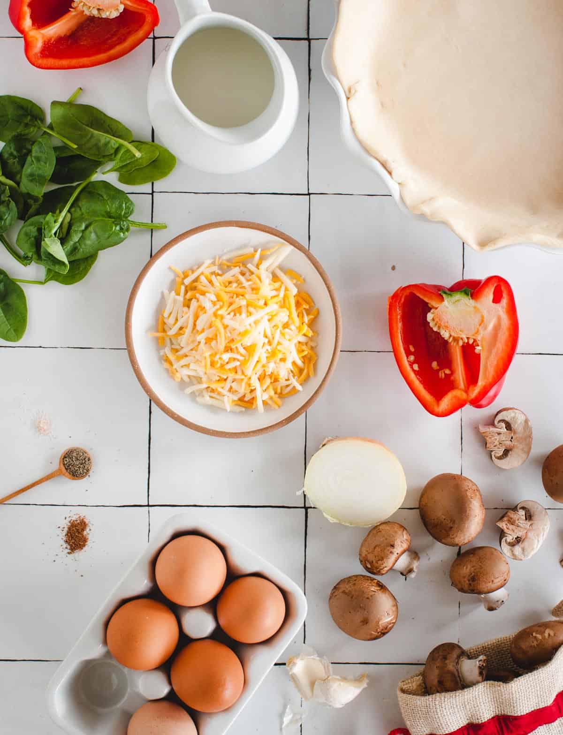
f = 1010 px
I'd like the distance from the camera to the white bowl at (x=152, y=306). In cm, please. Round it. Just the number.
66
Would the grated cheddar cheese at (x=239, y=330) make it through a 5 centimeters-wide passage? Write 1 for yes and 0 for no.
0
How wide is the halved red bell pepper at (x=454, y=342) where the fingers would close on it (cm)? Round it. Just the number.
8
